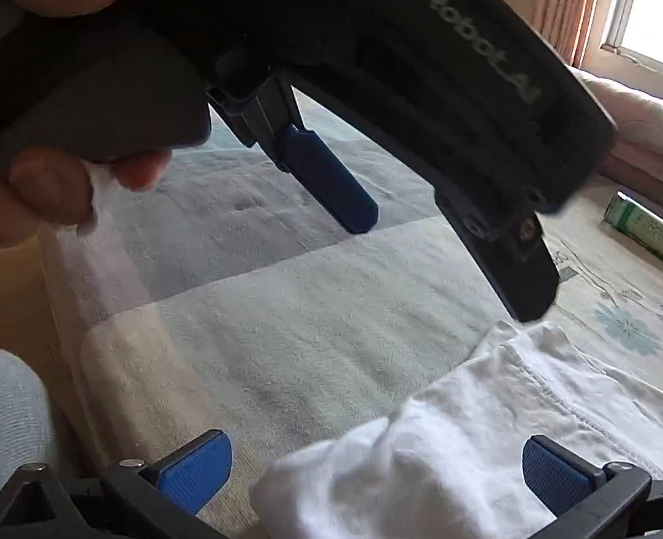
<question>Camera distance of point (162, 311)? A rough figure will do.</question>
<answer>about 27 cm</answer>
<question>How far away from the viewer does point (287, 425) sit? A rough figure will do.</question>
<answer>about 21 cm</answer>
<question>Check which of point (543, 343) and point (100, 237) is farther from the camera.</question>
<answer>point (100, 237)</answer>
<question>Guess how far point (197, 219) is from the lens. A rough figure will do.</question>
<answer>about 38 cm</answer>
<question>How far away does point (132, 332) sit from the point where this was shot? A rough figure will do.</question>
<answer>about 26 cm</answer>
<question>So how far away from us is point (115, 299) in this picture? A rough figure will do.</question>
<answer>about 28 cm</answer>
